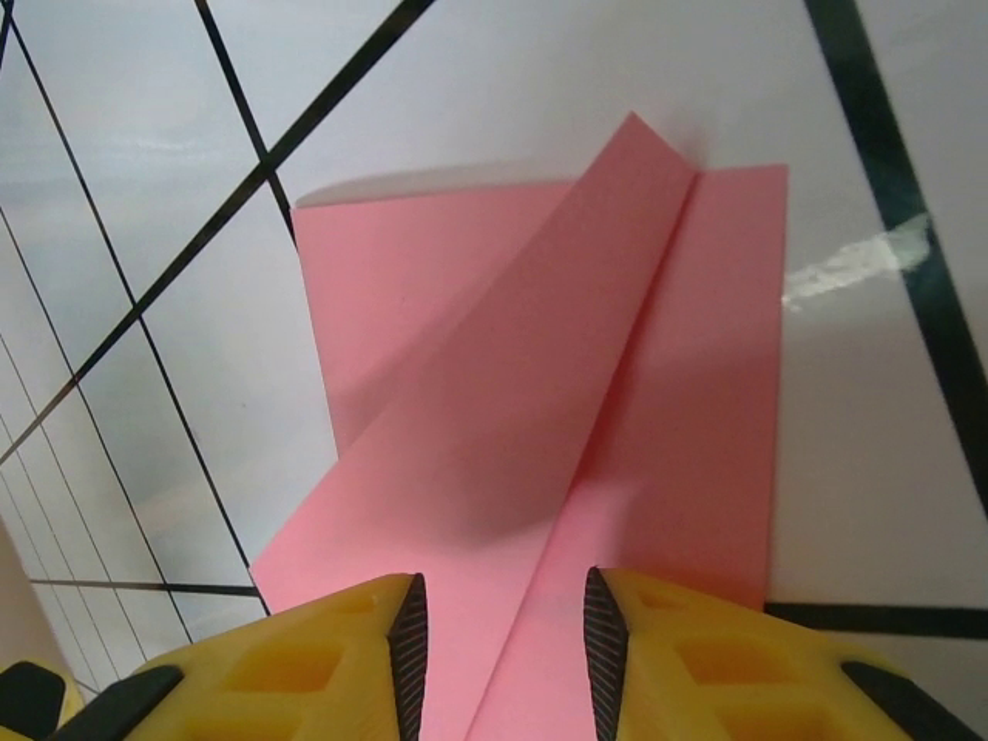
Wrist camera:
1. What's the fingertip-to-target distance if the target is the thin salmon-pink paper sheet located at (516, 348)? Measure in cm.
3.9
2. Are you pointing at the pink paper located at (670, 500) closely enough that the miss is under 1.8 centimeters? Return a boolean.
False
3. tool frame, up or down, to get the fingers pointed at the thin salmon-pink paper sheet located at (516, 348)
up
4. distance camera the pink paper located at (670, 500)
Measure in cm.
8.9
